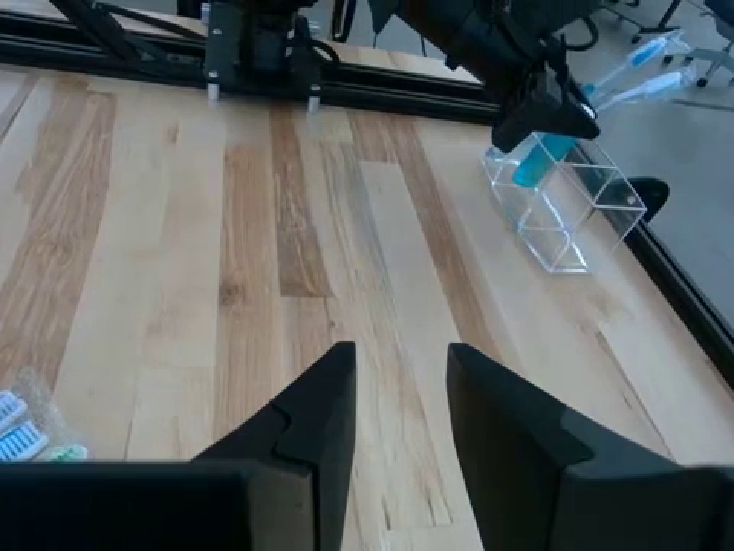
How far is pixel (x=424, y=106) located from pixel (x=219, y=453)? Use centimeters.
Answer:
58.9 centimeters.
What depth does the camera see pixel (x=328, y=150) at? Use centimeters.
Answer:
50.4 centimeters.
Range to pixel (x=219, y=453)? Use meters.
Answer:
0.060 meters.
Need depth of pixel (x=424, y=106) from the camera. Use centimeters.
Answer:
59.8 centimeters.
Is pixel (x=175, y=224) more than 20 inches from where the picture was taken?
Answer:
No.
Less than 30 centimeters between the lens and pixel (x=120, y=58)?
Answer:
No.
